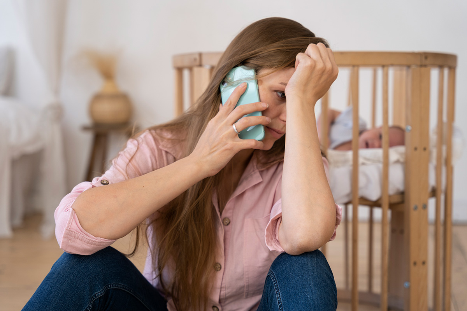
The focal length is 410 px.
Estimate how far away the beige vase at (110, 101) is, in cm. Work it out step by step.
Edge pixels: (106, 79), (106, 123)
True size ≈ 29.2 cm
Size in the image = 123 - 79 = 44 px
Distance from the camera = focal length * true size / size in the image = 410 * 29.2 / 44 = 272.1 cm
